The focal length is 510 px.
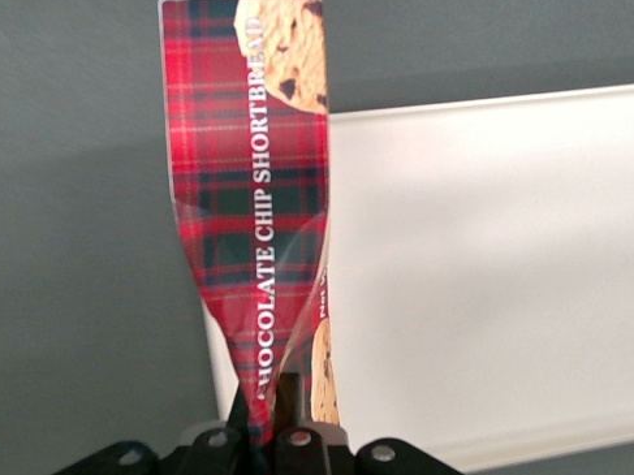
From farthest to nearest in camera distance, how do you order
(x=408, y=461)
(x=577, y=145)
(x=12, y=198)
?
(x=577, y=145) → (x=12, y=198) → (x=408, y=461)

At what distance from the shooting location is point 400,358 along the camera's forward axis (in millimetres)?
364

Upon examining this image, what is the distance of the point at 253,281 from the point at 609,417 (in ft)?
1.31

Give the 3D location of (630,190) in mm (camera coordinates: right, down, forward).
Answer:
(225, -34, 365)

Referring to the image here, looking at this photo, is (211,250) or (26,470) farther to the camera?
(26,470)

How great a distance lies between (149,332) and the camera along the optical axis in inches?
13.19

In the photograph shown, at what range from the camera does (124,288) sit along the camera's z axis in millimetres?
326

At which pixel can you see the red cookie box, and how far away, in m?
(255,191), 0.113 m

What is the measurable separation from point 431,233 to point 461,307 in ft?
0.20

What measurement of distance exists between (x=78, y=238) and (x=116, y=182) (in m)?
0.04

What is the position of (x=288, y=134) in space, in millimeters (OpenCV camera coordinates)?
(-6, -23, 113)

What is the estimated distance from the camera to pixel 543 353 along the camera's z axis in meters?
0.38

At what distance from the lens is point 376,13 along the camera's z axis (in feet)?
1.02

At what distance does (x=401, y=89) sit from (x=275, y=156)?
0.24 metres

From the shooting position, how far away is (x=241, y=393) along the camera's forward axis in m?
0.13

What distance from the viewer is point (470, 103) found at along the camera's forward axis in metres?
0.33

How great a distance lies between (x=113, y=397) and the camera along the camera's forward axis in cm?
34.0

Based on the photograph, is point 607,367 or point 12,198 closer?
point 12,198
